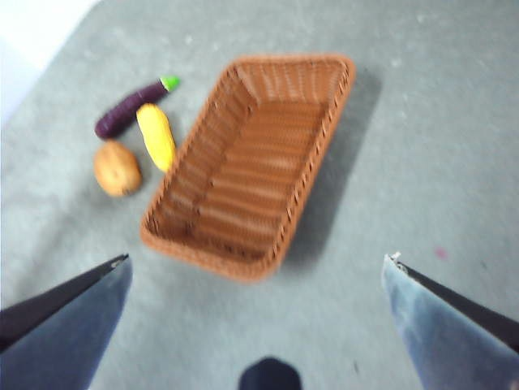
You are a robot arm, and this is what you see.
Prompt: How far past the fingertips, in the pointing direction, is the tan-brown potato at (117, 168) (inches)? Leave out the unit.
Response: 15

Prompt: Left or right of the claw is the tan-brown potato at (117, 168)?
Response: left

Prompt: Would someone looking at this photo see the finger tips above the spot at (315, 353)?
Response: yes

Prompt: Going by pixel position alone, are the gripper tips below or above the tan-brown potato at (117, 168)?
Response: below

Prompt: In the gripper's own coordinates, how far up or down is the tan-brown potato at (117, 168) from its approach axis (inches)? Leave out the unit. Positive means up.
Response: -3

